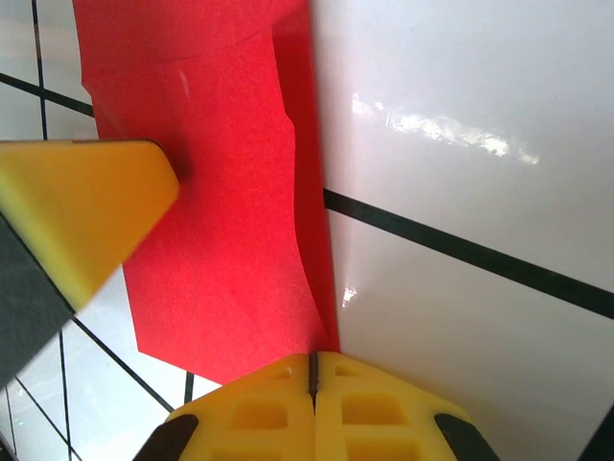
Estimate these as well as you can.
Q: farther from camera: the spot at pixel 87,357 than the spot at pixel 205,177? Format: JSON
A: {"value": true}
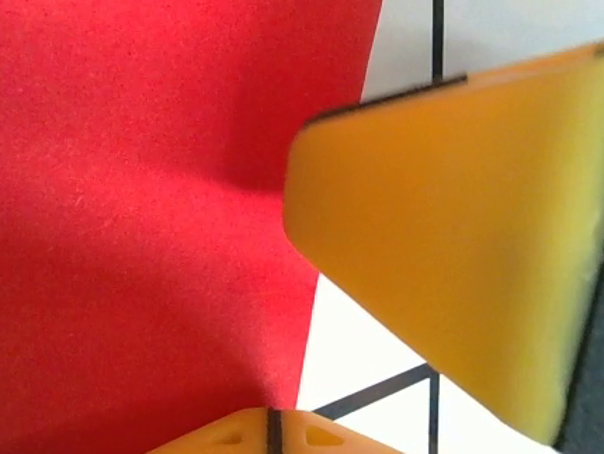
Q: farther from camera: the spot at pixel 443,402 than the spot at pixel 163,135? Format: JSON
A: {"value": true}
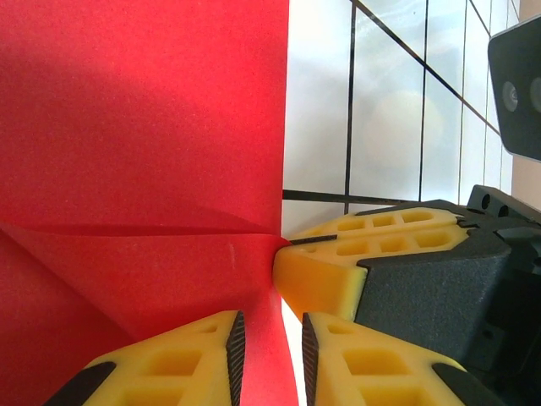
Q: farther from camera: the spot at pixel 233,230 than the spot at pixel 484,21? Format: JSON
A: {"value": false}
